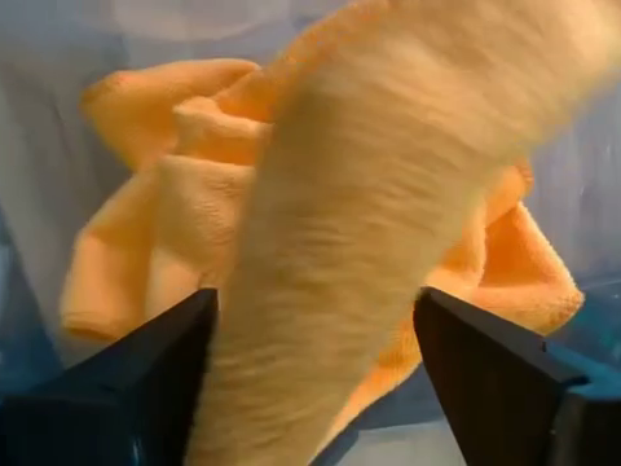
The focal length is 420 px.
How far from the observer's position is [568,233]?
0.260m

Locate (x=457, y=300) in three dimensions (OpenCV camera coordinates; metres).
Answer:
(0.034, 0.016, 0.099)

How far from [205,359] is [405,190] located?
0.181 ft

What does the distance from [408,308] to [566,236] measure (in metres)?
0.210

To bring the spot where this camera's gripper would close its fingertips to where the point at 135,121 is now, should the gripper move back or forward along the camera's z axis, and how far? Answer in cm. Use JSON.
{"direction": "forward", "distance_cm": 7.3}

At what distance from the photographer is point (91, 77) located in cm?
21.5

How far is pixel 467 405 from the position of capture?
0.274ft

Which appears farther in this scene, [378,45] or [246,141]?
[246,141]

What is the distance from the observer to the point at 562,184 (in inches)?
9.90

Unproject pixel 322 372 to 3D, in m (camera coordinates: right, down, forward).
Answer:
(0.002, 0.029, 0.088)

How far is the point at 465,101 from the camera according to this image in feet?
0.294

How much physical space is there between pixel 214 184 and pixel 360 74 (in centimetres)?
7.1

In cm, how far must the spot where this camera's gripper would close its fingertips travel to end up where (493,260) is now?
8.4

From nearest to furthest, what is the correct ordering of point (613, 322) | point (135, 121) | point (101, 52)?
1. point (135, 121)
2. point (101, 52)
3. point (613, 322)

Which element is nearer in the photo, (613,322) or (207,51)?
(207,51)

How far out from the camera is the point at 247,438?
0.084 meters

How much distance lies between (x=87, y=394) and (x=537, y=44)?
0.107m

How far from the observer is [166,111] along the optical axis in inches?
7.16

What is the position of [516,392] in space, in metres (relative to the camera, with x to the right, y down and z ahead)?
(0.033, 0.026, 0.070)

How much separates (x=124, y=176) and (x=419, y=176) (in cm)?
19.1

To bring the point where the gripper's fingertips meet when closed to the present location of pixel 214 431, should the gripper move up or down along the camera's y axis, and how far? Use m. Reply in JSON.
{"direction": "down", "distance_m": 0.021}

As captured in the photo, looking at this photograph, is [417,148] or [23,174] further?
[23,174]

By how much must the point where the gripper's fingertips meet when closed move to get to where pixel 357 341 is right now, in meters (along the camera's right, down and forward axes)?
(0.007, 0.004, -0.019)

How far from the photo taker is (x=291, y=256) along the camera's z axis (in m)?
0.085

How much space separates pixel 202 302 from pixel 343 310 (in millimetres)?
31

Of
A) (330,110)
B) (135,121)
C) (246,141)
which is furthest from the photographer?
(135,121)

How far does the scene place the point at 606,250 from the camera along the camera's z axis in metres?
0.265
